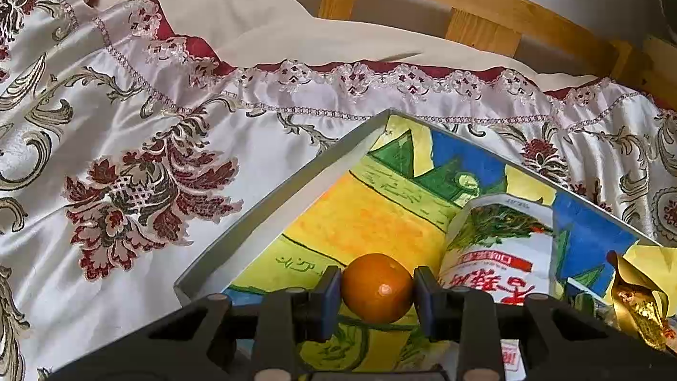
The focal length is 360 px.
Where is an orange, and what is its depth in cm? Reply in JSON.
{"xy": [376, 287], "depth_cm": 13.4}
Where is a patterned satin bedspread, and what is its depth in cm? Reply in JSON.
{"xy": [134, 144], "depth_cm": 27.8}
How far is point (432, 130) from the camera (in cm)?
32.9
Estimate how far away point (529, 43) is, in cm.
50.3
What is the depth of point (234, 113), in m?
0.332
